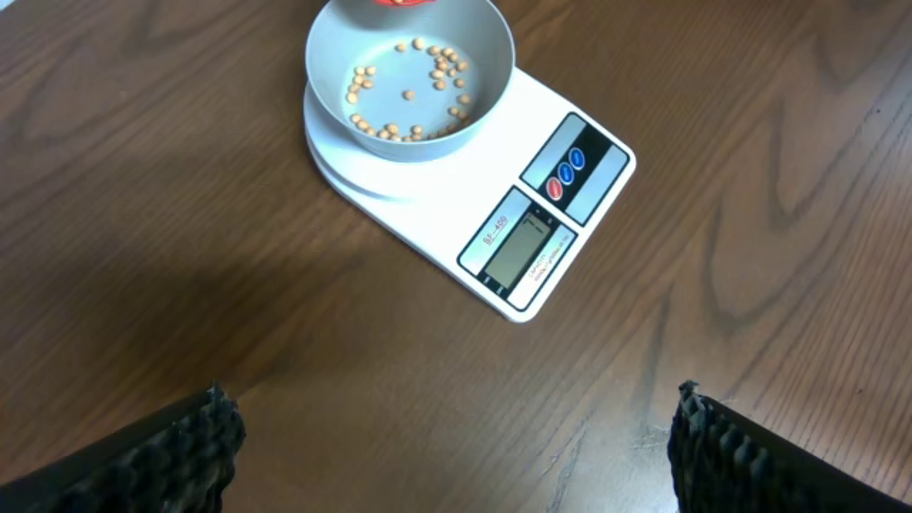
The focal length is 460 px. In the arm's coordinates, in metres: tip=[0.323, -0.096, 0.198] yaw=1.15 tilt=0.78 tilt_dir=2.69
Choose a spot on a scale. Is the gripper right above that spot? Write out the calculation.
Scale: pixel (495, 208)
Where the gripper would land: (446, 412)
Offset right in the image: about 0.030 m
Offset up in the image: about 0.129 m
Image right, in the arm's axes = (cos(yaw), sin(yaw)) = (cos(1.15), sin(1.15)) = (0.408, 0.913)
Image up, in the arm's axes = (-sin(yaw), cos(yaw)) = (-0.913, 0.408)
Move = offset right * image right + offset up * image up = 0.030 * (0.408, 0.913) + 0.129 * (-0.913, 0.408) = (-0.106, 0.080) m
Goal = tip + move = (0.323, -0.096) + (-0.106, 0.080) = (0.217, -0.016) m
Distance to move = sqrt((-0.106)^2 + 0.080^2) = 0.133 m
Lined up (within 0.02 m)? 0.133 >= 0.02, so no
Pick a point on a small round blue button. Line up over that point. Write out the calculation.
Small round blue button: pixel (577, 158)
Where the gripper would land: (446, 412)
Offset right in the image: about 0.090 m
Offset up in the image: about 0.169 m
Image right, in the arm's axes = (cos(yaw), sin(yaw)) = (cos(1.15), sin(1.15)) = (0.408, 0.913)
Image up, in the arm's axes = (-sin(yaw), cos(yaw)) = (-0.913, 0.408)
Move = offset right * image right + offset up * image up = 0.090 * (0.408, 0.913) + 0.169 * (-0.913, 0.408) = (-0.118, 0.151) m
Goal = tip + move = (0.323, -0.096) + (-0.118, 0.151) = (0.205, 0.055) m
Distance to move = sqrt((-0.118)^2 + 0.151^2) = 0.192 m
Lined up before the move (within 0.02 m)? 0.192 >= 0.02, so no
